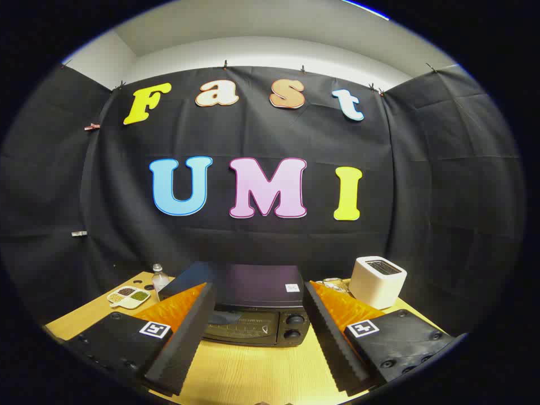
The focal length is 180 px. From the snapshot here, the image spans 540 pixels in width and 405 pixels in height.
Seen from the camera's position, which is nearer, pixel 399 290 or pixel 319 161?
pixel 399 290

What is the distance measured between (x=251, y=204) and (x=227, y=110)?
585 mm

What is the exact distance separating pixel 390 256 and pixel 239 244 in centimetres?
90.9

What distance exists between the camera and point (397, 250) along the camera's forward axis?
2.959ft

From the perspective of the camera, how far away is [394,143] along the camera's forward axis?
93.6 cm

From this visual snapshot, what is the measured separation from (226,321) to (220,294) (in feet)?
0.237

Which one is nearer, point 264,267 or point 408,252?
point 264,267

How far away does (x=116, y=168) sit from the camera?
709 mm

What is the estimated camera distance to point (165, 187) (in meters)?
0.790

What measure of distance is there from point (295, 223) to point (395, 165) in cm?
77.4

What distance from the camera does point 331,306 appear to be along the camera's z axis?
0.097m

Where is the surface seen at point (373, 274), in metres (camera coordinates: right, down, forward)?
(0.322, 0.248, 0.461)

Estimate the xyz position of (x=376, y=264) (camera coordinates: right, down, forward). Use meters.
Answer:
(0.369, 0.238, 0.524)

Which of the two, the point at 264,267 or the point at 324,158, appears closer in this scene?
the point at 264,267

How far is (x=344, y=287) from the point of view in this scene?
2.077 ft

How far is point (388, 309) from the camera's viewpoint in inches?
16.15

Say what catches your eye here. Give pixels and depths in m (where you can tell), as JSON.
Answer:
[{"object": "oven", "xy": [253, 315], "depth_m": 0.287}, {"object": "small tray", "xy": [129, 297], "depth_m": 0.420}, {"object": "white toaster", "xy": [378, 281], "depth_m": 0.429}, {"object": "worktop", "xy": [253, 371]}, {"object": "bottle", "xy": [159, 276], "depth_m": 0.425}]

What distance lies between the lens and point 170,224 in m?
0.790
